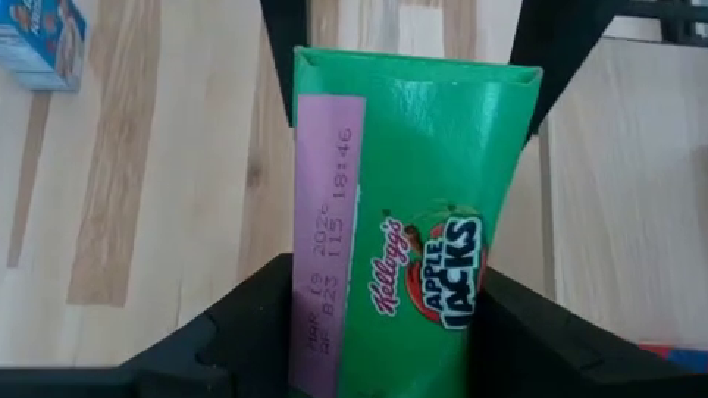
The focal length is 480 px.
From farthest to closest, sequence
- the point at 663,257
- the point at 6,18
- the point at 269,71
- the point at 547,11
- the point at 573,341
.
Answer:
the point at 269,71 > the point at 6,18 > the point at 663,257 > the point at 547,11 > the point at 573,341

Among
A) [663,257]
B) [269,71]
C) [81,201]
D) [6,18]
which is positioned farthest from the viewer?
[269,71]

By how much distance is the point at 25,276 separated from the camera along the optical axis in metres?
0.365

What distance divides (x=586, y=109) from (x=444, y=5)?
0.232 metres

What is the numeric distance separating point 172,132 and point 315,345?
0.364 meters

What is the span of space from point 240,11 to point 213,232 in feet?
0.701

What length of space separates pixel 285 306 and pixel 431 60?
2.00 inches

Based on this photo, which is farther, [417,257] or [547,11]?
[547,11]

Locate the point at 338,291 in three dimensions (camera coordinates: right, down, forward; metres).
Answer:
(-0.003, 0.017, 0.086)

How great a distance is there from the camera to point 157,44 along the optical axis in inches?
16.72

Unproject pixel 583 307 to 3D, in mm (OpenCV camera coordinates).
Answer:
(124, 59, 265)

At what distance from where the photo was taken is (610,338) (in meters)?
0.068

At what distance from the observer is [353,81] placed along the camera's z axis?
0.252 ft

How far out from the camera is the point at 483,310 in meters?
0.085

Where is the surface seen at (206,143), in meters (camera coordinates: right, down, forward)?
(-0.131, -0.049, 0.410)

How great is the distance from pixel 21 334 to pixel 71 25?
0.258 metres

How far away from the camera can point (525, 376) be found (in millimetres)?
72

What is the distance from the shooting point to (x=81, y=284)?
370 millimetres

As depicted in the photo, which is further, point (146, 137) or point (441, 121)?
point (146, 137)

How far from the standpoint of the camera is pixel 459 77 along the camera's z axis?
74 mm

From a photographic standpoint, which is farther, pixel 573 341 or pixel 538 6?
pixel 538 6

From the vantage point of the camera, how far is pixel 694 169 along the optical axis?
11.51 inches

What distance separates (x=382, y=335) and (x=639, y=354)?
39mm
